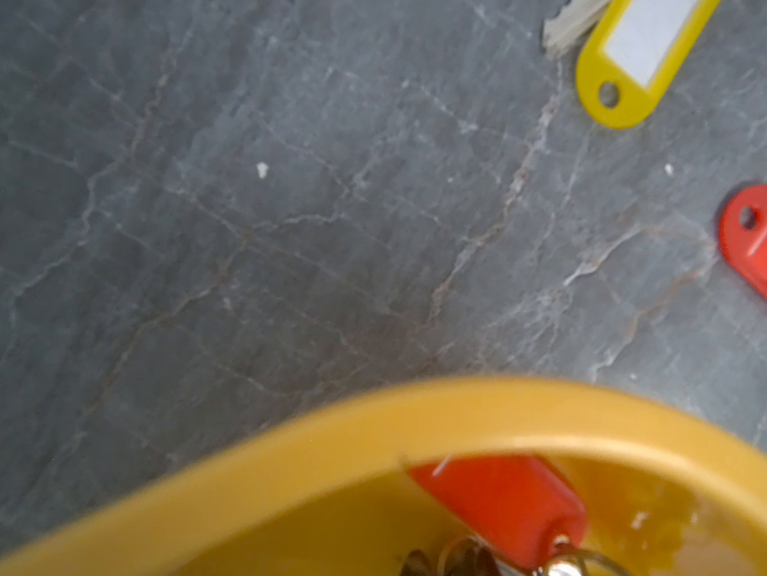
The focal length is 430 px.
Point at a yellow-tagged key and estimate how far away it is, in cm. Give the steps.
Position in the image: (633, 54)
Edge pixels: (612, 1), (690, 48)
Apparent size = √((690 − 612)² + (48 − 1)²) = 91 px
Physical size ≈ 2.2 cm
Distance = focal length × physical size ÷ apparent size = 430 × 2.2 ÷ 91 = 10.4 cm
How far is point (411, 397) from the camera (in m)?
0.035
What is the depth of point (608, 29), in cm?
10.2
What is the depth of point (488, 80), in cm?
10.1
